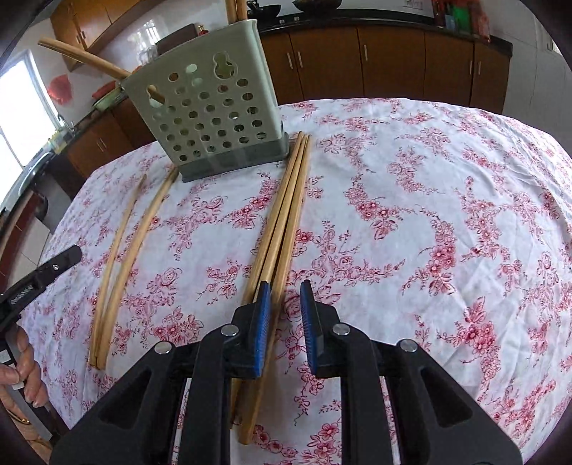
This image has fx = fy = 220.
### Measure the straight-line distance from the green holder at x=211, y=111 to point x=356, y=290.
approx. 190 mm

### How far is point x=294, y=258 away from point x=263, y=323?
approx. 67 mm

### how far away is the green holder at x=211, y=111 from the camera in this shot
approx. 174 mm

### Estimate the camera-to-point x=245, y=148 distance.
approx. 211 mm

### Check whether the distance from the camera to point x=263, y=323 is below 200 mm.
yes

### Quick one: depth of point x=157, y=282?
approx. 162 mm

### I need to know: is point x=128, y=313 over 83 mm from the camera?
yes

